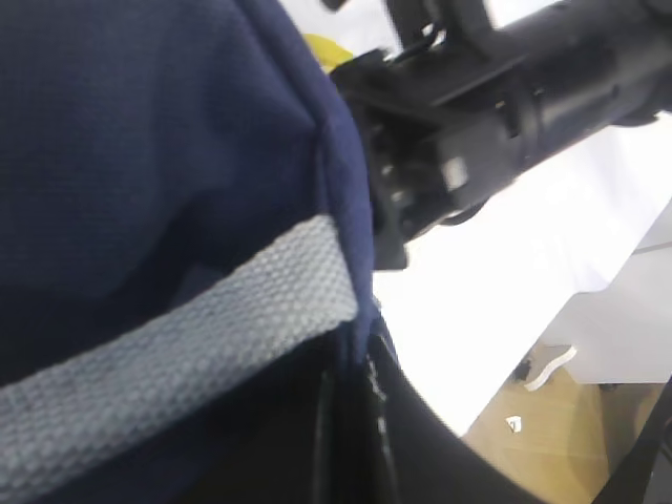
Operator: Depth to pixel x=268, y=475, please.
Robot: About 6.6 cm
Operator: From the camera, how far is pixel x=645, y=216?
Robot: About 57.1 cm
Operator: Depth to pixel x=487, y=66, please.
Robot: About 17.6 cm
